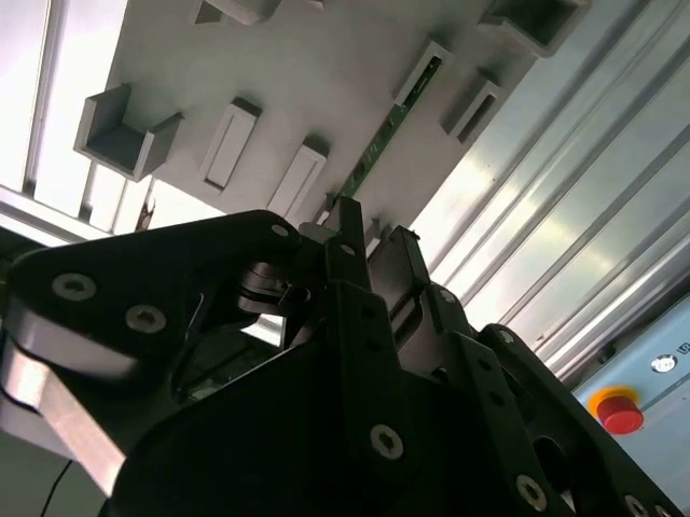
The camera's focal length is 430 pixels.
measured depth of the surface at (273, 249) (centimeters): 10.6
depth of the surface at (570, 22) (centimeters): 19.0
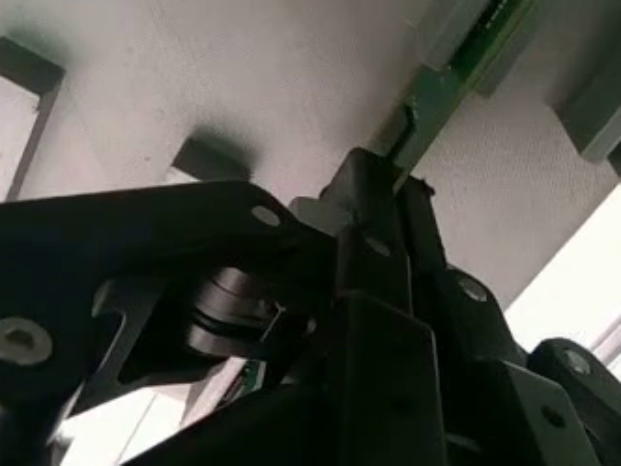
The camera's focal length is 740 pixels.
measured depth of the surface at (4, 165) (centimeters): 16.7
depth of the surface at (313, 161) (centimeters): 17.0
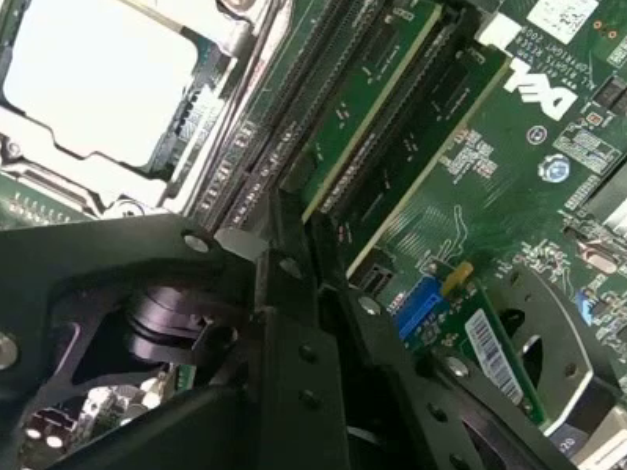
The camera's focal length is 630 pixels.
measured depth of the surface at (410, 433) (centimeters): 9.1
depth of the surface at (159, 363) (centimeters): 10.9
